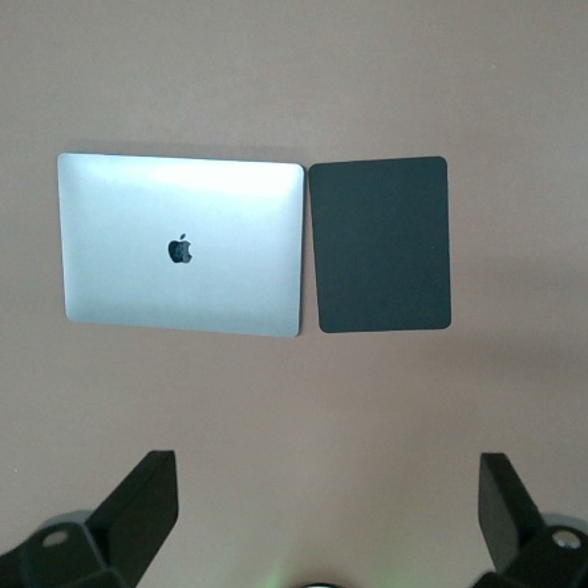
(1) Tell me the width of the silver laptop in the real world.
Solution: 209 mm
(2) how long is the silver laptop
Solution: 304 mm
